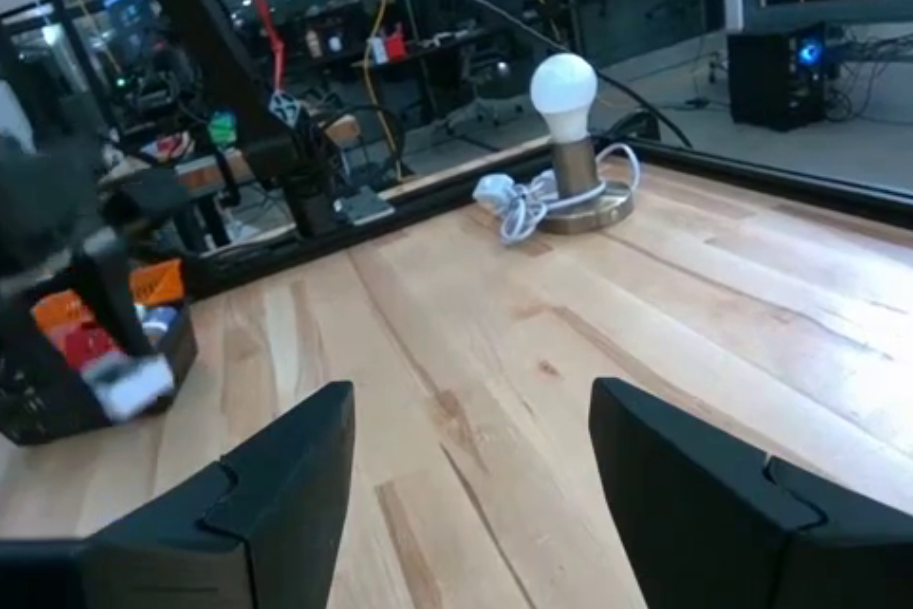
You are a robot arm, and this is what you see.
Operator: If the robot picked up the white bulb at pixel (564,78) and carried it over to the orange tray at pixel (158,287), would it move up or down in the image?
Robot: Down
Operator: With the gripper camera view in mind, would the white bulb be wider than 0.14 m? Write 1 for yes and 0 for no.
Robot: 0
Operator: Considering only horizontal position, should the orange tray at pixel (158,287) be moved right or left to be centred in the frame?
Robot: Right
Operator: Compared with the white bulb, is the orange tray at pixel (158,287) further right or left in the photo?
Robot: Left
